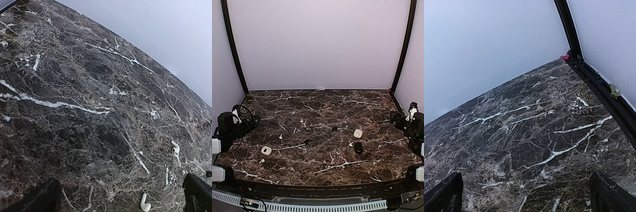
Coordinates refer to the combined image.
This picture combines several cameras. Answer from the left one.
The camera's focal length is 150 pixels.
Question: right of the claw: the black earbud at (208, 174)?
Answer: yep

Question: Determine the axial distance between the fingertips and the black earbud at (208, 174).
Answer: 7.9 inches

